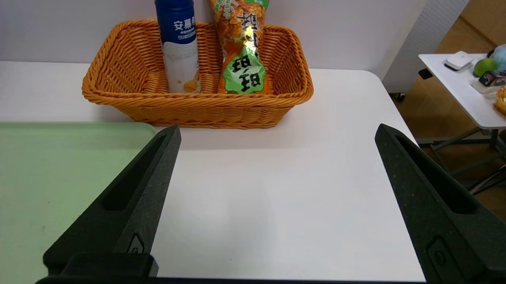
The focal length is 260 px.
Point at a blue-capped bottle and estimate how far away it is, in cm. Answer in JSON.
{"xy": [182, 34], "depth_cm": 32.3}
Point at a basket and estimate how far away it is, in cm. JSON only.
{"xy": [125, 79], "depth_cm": 39.4}
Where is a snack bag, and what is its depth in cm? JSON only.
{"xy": [239, 14], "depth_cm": 36.2}
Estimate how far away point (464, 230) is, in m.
0.07
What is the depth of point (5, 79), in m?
0.44
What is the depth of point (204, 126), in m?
0.40
